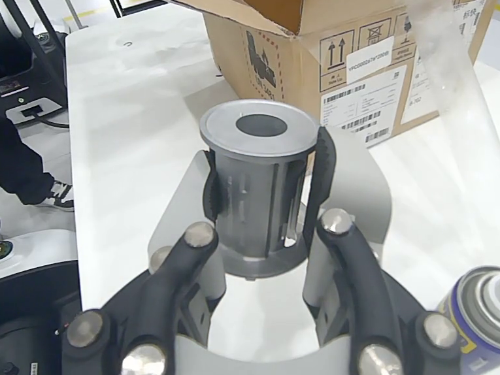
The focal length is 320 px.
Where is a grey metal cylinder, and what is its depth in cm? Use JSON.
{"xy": [261, 143], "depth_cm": 10.9}
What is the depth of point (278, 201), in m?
0.115
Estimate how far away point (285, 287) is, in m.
0.267
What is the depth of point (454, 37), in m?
0.247
